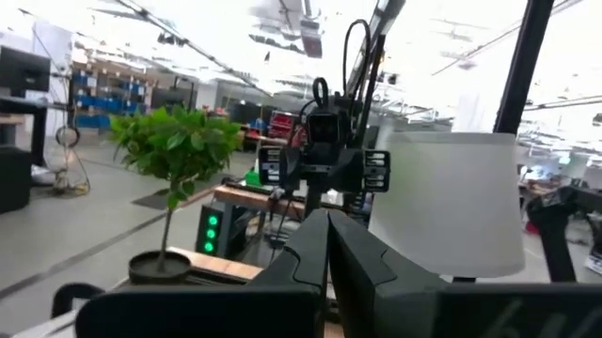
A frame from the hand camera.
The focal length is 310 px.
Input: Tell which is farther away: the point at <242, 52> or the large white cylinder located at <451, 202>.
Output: the point at <242, 52>
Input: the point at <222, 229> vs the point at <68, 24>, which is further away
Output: the point at <68, 24>
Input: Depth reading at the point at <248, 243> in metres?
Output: 2.87 m
